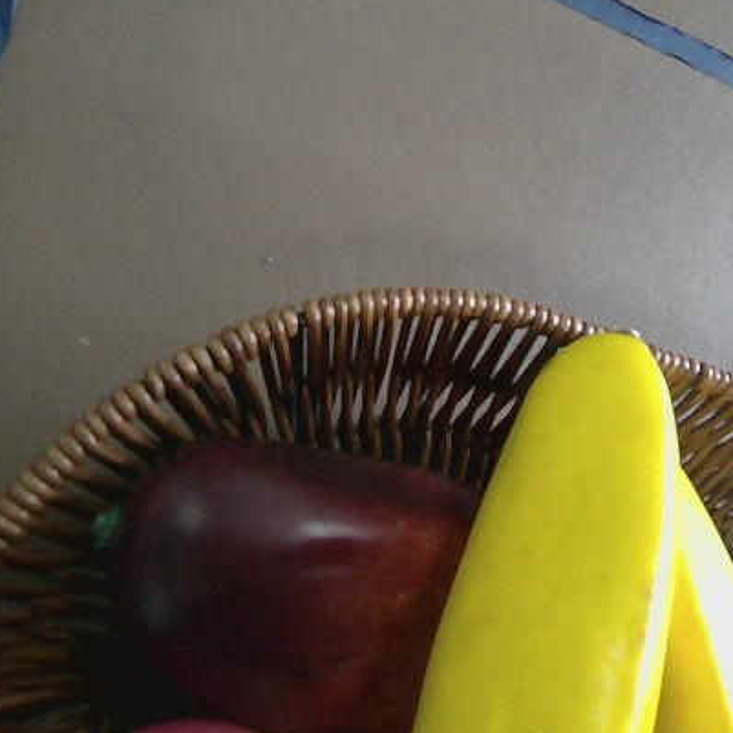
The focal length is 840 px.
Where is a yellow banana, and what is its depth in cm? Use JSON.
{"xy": [549, 646], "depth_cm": 12.8}
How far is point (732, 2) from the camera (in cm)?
28.5
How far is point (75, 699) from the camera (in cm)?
19.2
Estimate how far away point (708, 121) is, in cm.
28.0
